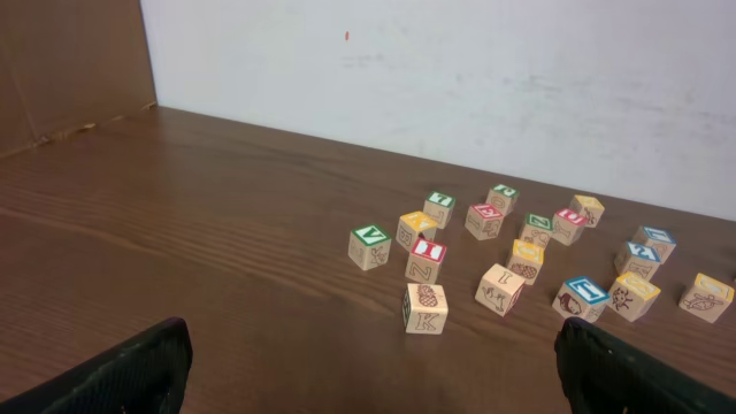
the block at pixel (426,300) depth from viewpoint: 30cm
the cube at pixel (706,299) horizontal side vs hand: right
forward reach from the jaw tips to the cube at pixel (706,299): 21cm
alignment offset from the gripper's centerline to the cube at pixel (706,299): right: 32cm, down: 16cm
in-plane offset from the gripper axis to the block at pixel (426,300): right: 4cm, down: 13cm
